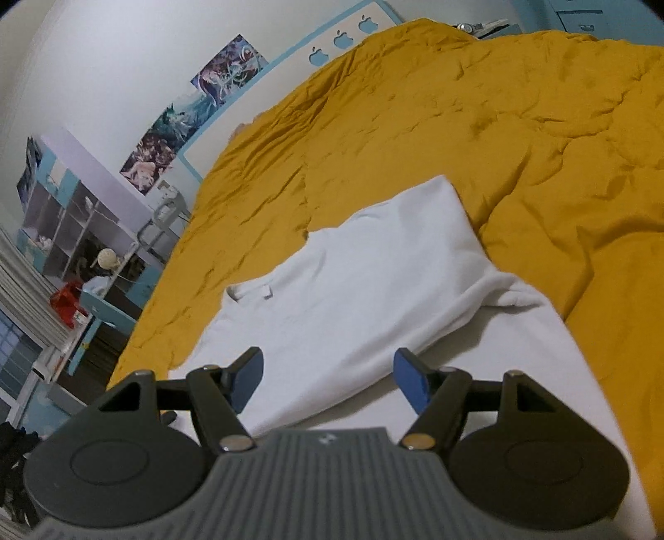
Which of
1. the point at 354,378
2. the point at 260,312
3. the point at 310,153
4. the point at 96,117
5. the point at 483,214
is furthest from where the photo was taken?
the point at 96,117

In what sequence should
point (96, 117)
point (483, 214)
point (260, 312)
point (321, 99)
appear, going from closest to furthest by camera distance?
point (483, 214) → point (260, 312) → point (321, 99) → point (96, 117)

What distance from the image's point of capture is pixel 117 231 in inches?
75.02

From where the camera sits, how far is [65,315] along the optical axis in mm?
1984

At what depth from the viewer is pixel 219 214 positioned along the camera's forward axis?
50.41 inches

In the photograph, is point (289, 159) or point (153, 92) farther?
point (153, 92)

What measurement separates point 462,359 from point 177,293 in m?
0.873

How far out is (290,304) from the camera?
35.1 centimetres

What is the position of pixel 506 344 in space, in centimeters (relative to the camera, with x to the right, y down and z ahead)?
(10.6, 3.9, 16.4)

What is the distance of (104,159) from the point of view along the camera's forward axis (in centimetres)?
174.5

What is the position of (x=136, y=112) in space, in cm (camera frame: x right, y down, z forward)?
(-131.3, -113.1, 157.0)

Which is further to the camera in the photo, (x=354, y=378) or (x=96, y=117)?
(x=96, y=117)

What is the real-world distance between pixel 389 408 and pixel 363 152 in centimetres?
52.9

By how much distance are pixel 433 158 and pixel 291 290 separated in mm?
254

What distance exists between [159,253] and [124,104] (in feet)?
3.645

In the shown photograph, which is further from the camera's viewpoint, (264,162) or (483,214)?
(264,162)

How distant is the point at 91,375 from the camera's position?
205.4cm

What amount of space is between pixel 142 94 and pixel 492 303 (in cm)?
226.0

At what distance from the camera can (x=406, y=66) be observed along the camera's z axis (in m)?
0.976

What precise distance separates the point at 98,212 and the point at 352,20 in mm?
2116

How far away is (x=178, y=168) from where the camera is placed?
1.829 metres

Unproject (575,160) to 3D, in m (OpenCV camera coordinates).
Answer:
(0.218, -0.107, 0.198)

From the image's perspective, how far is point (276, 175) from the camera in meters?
1.068
